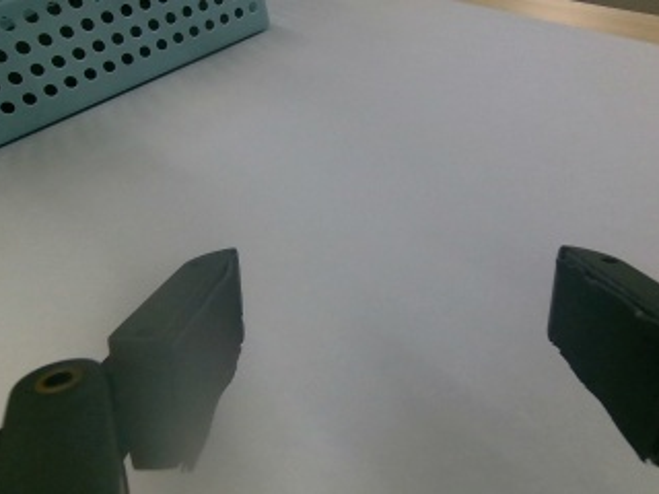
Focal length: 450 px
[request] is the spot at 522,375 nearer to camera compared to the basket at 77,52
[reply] yes
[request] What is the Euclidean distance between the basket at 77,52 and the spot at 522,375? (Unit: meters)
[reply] approximately 0.362 m
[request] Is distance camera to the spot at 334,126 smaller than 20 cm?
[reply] no
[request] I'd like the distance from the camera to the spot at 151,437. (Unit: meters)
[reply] approximately 0.069 m
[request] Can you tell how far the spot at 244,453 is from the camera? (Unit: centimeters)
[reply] approximately 15.7 cm
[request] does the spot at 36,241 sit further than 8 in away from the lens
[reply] yes
